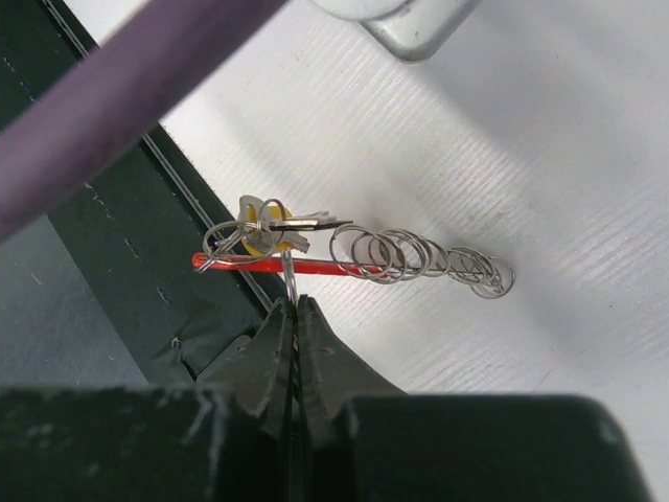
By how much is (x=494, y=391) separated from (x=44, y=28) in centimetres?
45.8

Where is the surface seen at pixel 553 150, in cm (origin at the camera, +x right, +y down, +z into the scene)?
(10.6, -4.9, 22.9)

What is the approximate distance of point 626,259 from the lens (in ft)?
0.723

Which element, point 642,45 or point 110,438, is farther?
point 642,45

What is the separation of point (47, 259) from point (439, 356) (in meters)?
0.368

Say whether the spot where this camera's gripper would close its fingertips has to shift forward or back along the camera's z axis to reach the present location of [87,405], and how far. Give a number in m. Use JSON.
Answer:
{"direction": "back", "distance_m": 0.117}

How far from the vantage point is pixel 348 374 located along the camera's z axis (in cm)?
8.4

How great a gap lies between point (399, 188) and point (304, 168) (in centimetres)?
6.3

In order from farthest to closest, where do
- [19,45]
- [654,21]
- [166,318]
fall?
1. [19,45]
2. [166,318]
3. [654,21]

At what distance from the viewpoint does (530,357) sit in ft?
0.789

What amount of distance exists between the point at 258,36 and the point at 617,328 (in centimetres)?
26.3

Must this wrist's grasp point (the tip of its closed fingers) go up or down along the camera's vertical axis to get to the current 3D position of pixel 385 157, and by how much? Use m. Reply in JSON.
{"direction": "up", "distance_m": 0.073}

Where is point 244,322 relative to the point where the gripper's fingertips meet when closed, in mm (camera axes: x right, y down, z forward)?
(-52, 32, 169)

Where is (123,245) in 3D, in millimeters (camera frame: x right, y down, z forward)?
(-174, -5, 360)

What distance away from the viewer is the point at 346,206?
0.903ft

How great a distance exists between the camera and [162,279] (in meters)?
0.346

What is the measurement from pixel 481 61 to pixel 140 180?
0.259 metres

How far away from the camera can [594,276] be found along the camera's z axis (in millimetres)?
226

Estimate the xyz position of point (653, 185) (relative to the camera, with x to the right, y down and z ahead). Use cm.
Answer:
(14.3, -2.9, 21.4)

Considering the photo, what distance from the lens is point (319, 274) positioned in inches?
11.25

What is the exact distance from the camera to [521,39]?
0.756 ft

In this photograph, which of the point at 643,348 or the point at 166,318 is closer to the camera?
the point at 643,348

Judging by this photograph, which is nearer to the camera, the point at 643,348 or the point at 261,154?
the point at 643,348

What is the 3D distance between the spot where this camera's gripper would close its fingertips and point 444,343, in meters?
0.137

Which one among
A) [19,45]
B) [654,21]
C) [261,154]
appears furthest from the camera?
[19,45]

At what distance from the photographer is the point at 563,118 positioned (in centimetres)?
22.6

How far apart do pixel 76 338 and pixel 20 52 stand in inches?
10.67
